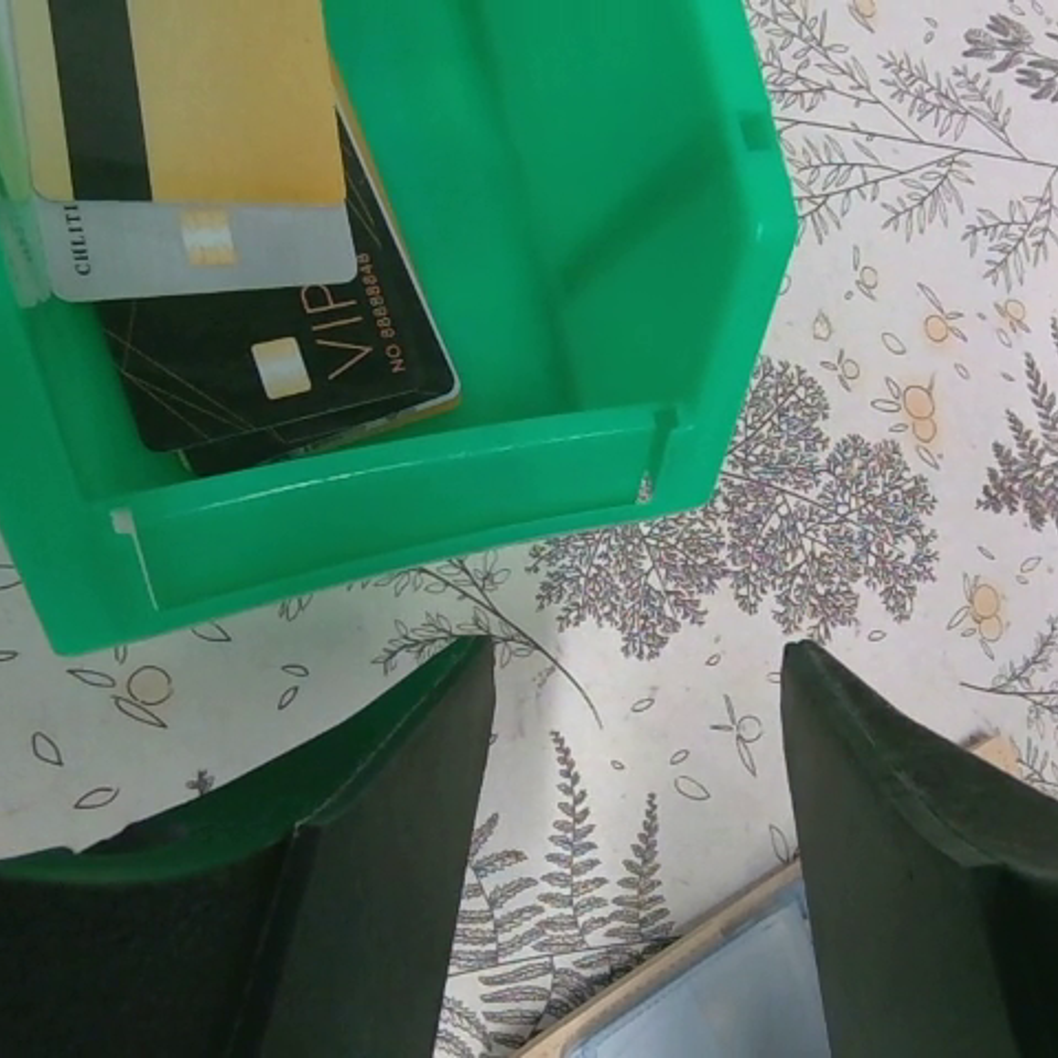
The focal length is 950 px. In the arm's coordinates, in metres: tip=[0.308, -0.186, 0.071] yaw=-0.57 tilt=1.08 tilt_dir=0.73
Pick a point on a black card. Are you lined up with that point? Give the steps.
Black card: at (247, 362)
Where the gripper would land if lowered vertically: (508, 663)
Gap right in the picture ≈ -0.056 m
Gap up in the picture ≈ 0.056 m
Picture right, in the arm's axes = (cos(yaw), sin(yaw)) = (cos(-0.57), sin(-0.57)) = (0.842, -0.540)
Picture up, in the arm's axes = (-sin(yaw), cos(yaw)) = (0.540, 0.842)
Move = gap right · picture right + gap up · picture up = -0.056 · (0.842, -0.540) + 0.056 · (0.540, 0.842) = (-0.017, 0.077) m
Goal = tip + move = (0.308, -0.186) + (-0.017, 0.077) = (0.291, -0.109) m
Distance to move = √((-0.017)² + 0.077²) = 0.079 m
Lined up (within 0.02 m)? 0.079 ≥ 0.02, so no
